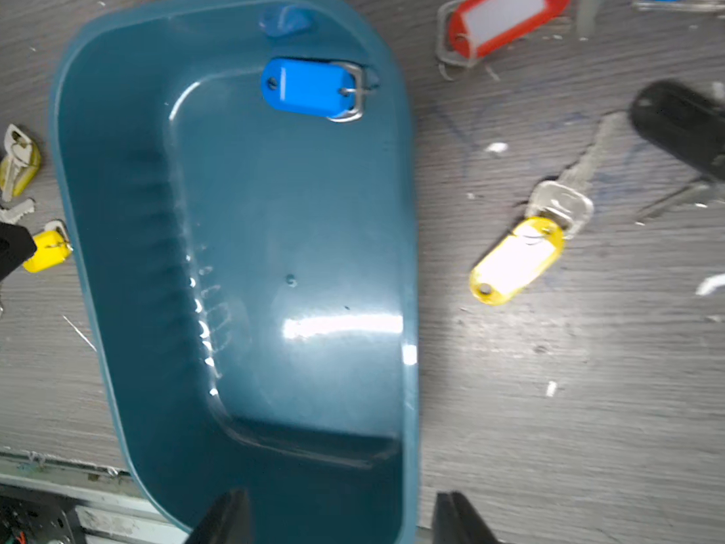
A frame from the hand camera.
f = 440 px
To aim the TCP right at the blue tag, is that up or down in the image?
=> up
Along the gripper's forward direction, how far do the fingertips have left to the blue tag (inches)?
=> 6.0
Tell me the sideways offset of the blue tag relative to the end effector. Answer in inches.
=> 0.9 to the left
